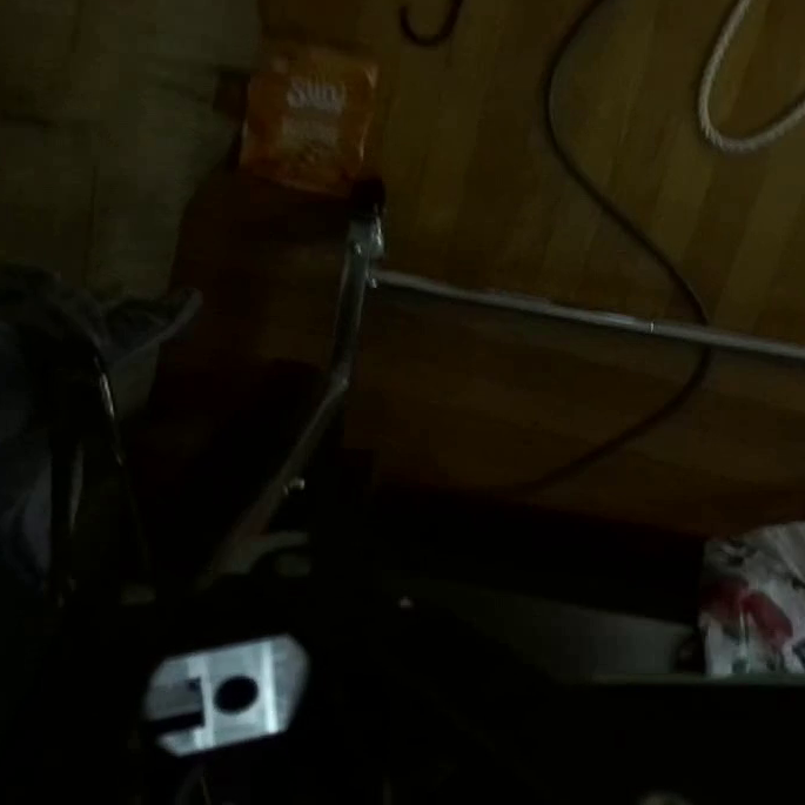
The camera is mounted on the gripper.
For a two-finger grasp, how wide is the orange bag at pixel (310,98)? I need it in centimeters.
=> 12.7
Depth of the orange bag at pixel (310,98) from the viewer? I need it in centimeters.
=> 89.3
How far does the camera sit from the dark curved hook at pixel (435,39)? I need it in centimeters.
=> 89.1
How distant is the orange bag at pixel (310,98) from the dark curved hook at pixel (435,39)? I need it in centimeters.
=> 14.2
